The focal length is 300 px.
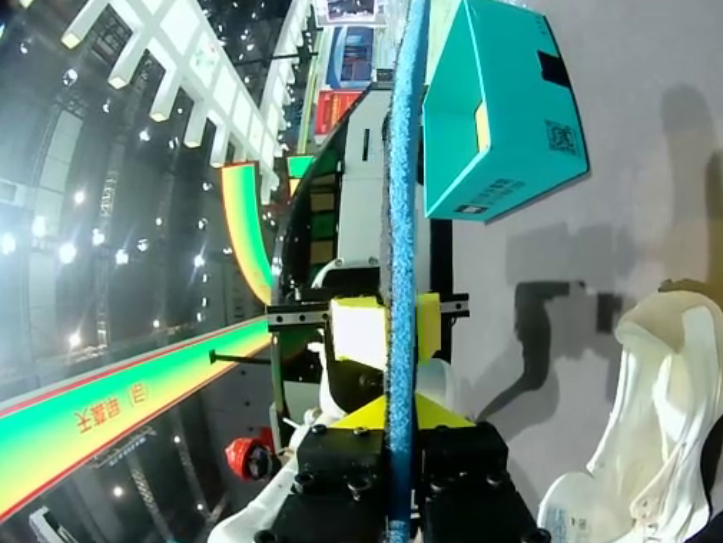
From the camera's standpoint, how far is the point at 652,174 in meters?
0.17

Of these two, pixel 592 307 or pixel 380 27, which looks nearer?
pixel 592 307

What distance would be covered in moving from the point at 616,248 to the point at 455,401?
28.27 inches

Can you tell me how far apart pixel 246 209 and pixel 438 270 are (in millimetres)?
5247

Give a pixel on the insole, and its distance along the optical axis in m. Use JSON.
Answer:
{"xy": [404, 174], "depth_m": 0.079}

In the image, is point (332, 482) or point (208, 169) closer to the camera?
point (332, 482)

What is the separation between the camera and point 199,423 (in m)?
5.81

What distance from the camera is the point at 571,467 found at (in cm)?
26.2

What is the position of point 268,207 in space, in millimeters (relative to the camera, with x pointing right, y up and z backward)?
(-2126, 1457, -6572)

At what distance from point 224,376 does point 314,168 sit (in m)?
5.67

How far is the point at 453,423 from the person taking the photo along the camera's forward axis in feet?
0.27

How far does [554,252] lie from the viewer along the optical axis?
36.4 cm

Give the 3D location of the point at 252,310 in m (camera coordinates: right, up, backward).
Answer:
(-2.598, -0.878, -6.859)

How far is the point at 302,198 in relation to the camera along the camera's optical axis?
2.67 meters

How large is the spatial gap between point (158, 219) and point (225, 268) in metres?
2.16

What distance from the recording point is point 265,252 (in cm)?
657.2

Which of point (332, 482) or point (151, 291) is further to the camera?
point (151, 291)

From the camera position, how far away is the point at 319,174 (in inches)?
105.21
